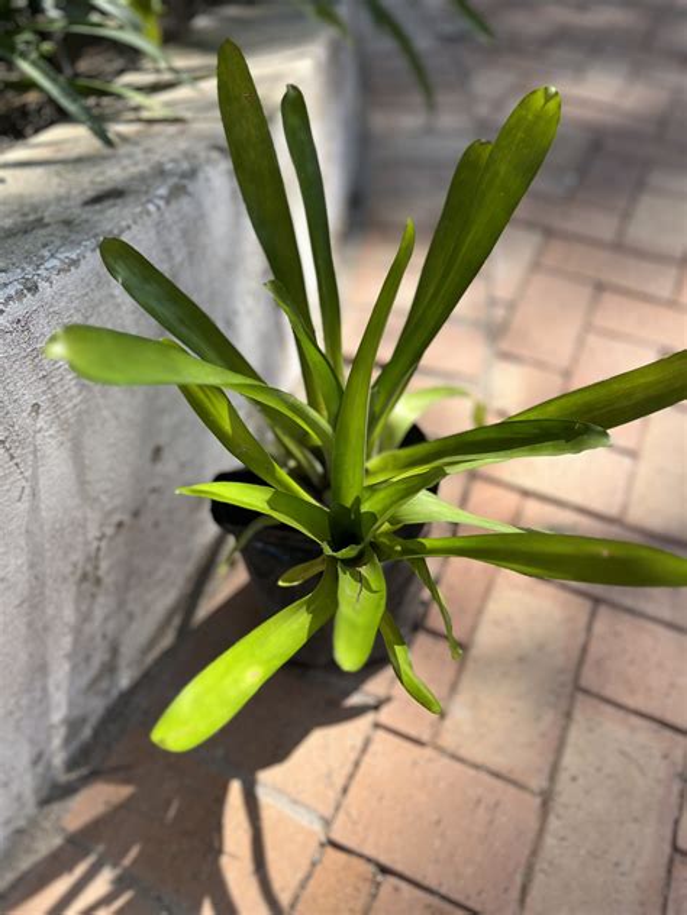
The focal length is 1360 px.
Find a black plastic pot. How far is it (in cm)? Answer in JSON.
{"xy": [303, 549], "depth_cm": 107.0}
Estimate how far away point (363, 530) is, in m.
0.985
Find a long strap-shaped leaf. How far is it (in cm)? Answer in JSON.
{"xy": [261, 180], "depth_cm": 101.5}
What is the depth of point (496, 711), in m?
1.174
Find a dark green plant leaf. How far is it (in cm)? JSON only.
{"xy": [473, 229], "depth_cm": 97.0}
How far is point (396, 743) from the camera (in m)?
1.150
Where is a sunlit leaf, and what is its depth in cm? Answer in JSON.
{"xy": [361, 387], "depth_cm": 94.9}
